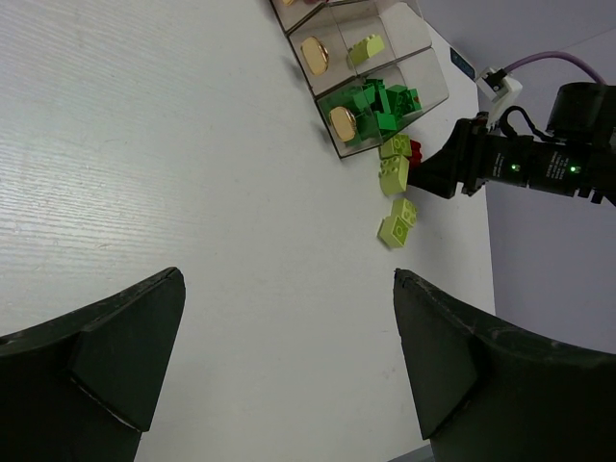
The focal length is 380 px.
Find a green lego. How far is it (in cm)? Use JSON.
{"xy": [395, 168], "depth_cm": 50.7}
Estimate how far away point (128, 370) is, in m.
0.103
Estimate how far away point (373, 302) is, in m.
0.480
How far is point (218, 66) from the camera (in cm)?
36.9
